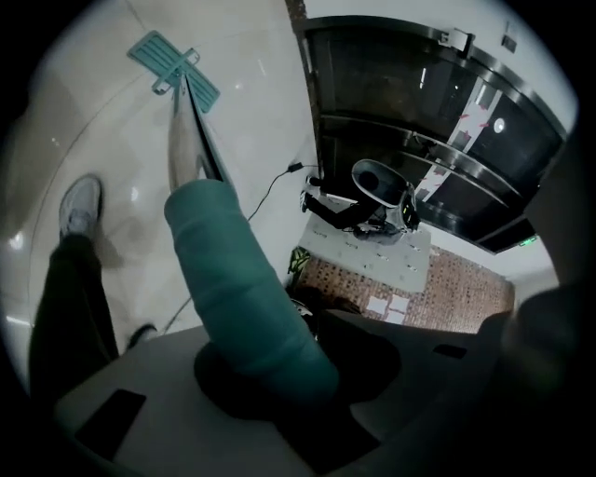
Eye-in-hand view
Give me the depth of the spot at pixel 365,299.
About 197 centimetres.
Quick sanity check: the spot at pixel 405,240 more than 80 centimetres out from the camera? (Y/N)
Y.
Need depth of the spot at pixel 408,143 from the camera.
About 105 centimetres.
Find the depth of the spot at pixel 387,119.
About 99 centimetres.
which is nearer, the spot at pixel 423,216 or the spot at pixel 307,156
The spot at pixel 307,156.
